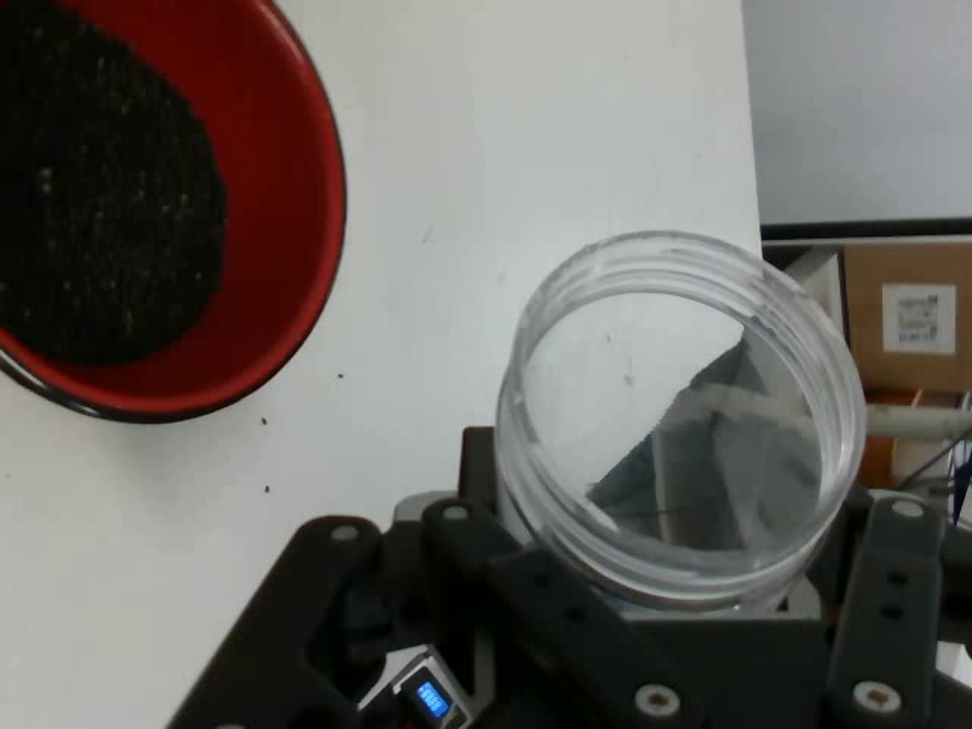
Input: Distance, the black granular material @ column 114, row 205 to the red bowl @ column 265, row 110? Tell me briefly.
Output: The distance is about 3.0 inches.
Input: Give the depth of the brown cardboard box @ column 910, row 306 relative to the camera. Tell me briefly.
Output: That's 52.8 inches.
